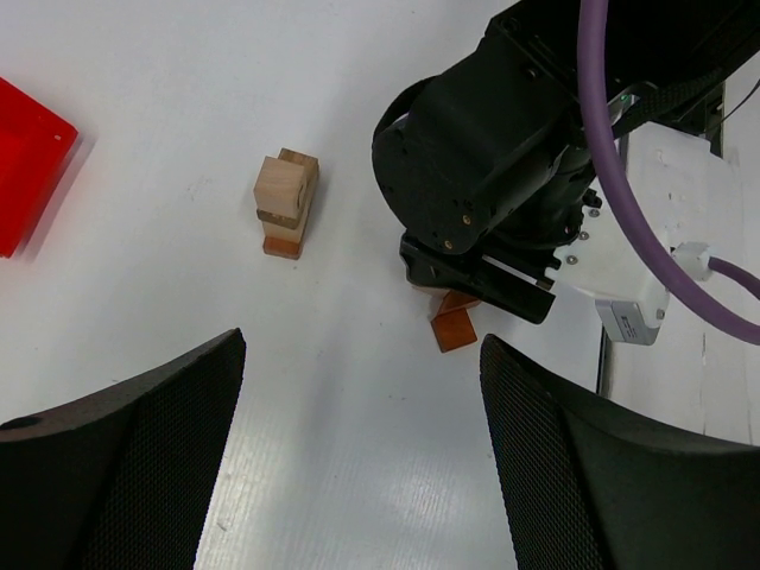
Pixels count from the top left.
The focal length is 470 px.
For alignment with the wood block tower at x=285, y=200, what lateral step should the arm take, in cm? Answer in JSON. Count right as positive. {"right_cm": -6}
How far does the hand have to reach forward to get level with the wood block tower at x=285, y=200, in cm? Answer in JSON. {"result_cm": 17}
